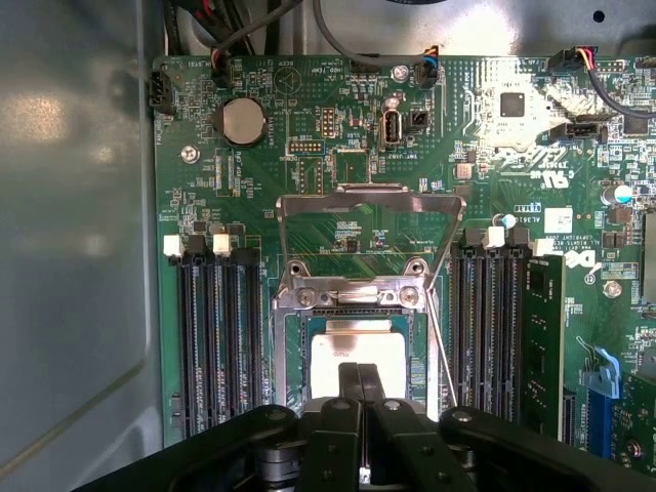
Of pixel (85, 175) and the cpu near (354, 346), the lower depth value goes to pixel (85, 175).
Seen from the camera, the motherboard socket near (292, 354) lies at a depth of 18.5 cm.
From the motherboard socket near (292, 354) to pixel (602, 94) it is 17.7 cm.
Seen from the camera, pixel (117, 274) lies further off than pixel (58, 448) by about 3.6 cm.
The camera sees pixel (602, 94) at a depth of 17.2 cm.
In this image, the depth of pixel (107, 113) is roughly 14.7 cm.
